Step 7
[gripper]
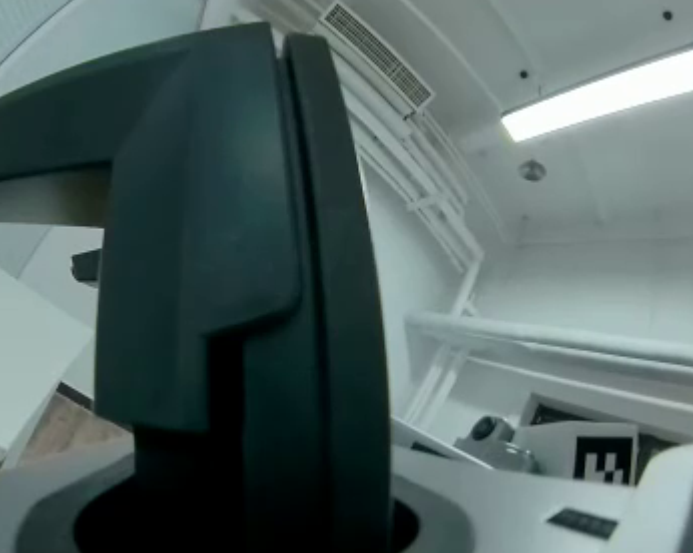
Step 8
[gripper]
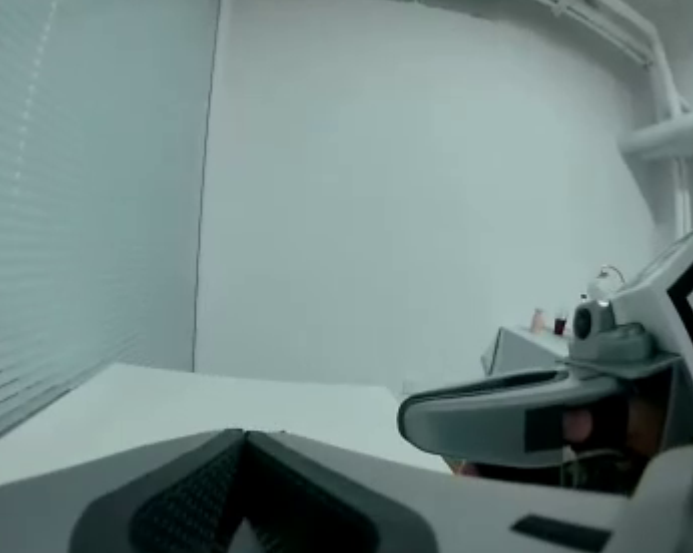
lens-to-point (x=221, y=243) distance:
1.29 meters
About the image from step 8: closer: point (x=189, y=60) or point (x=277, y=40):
Point (x=189, y=60)
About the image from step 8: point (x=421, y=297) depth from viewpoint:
1.61 meters
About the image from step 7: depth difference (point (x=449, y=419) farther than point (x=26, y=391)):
2.43 meters
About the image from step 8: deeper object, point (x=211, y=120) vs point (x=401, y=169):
Point (x=401, y=169)
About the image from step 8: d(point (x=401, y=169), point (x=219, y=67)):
1.04 meters
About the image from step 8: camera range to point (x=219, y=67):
1.25 meters
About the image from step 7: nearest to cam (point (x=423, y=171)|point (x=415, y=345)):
Point (x=423, y=171)
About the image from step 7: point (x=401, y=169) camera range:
2.51 meters
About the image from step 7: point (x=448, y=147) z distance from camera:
2.50 meters
